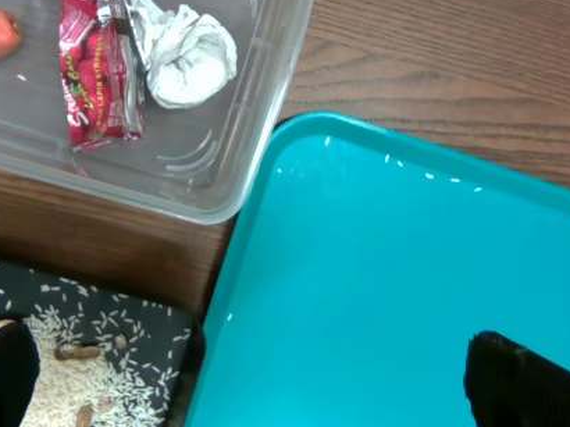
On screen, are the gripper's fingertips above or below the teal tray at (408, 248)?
Below.
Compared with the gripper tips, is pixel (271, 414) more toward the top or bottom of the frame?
Bottom.
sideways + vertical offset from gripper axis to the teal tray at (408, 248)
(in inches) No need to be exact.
Right: 5 inches, down: 4 inches.
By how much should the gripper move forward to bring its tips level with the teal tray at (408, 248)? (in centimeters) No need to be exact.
21 centimeters.
